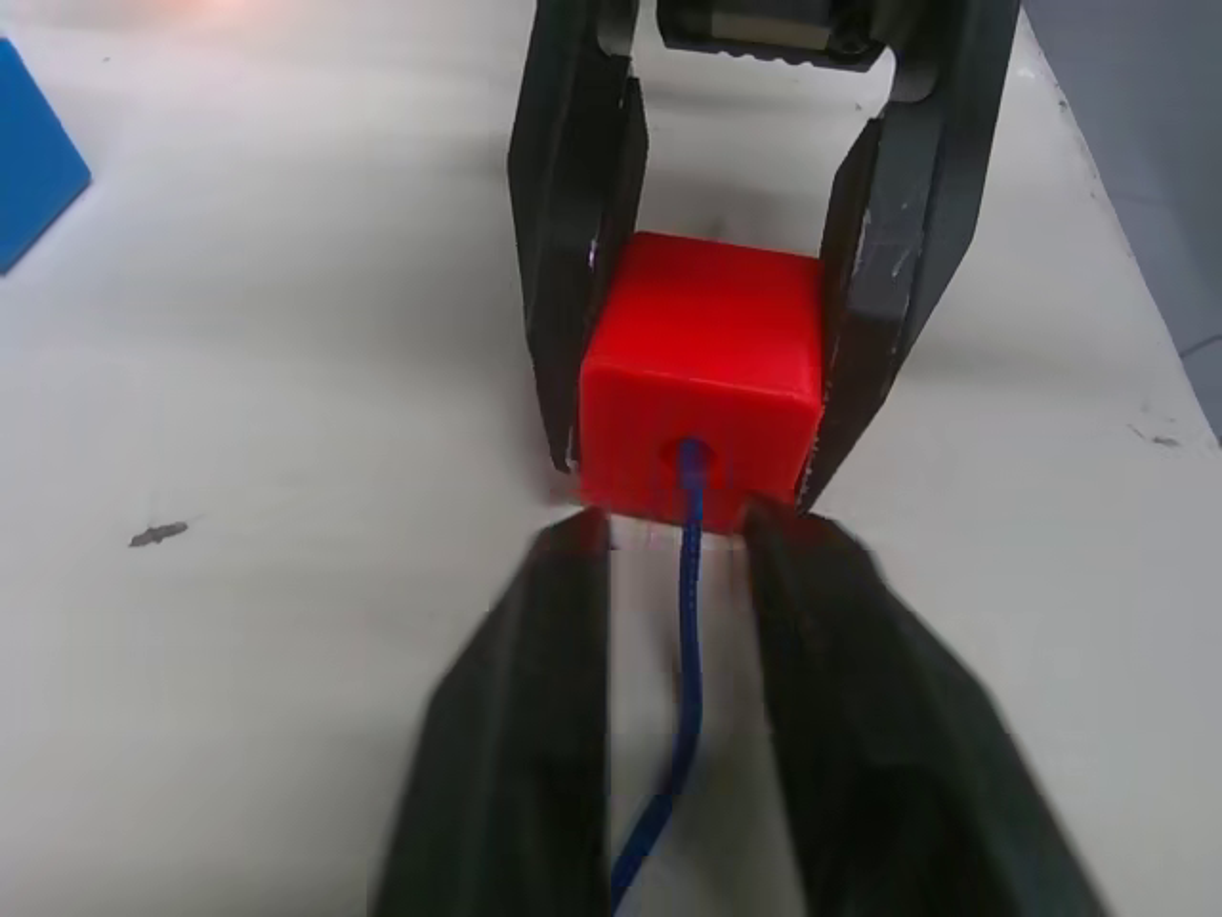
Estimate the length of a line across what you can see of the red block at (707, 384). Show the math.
Actual size ≈ 2.9 cm
Edge pixels: (582, 365), (820, 402)
Size in pixels = √((820 - 582)² + (402 - 365)²) = 241 px
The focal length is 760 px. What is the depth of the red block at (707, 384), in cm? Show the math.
Depth = focal length · actual size / size in pixels = 760 · 2.9 / 241 = 9.1 cm
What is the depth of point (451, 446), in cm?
11.6
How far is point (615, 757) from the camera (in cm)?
8.8
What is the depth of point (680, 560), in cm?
10.1
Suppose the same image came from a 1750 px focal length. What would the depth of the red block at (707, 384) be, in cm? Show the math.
Depth = focal length · actual size / size in pixels = 1750 · 2.9 / 241 = 21.1 cm
